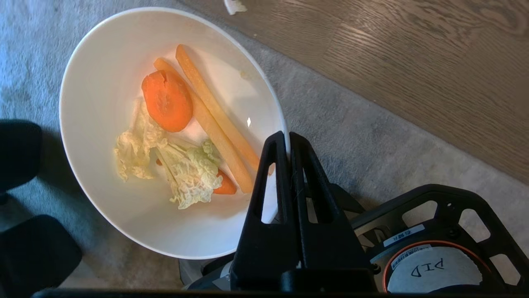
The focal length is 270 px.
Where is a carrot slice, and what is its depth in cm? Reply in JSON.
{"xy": [166, 94], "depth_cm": 14.7}
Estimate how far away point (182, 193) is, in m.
0.160
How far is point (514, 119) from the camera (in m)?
0.662
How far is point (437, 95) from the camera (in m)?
0.679
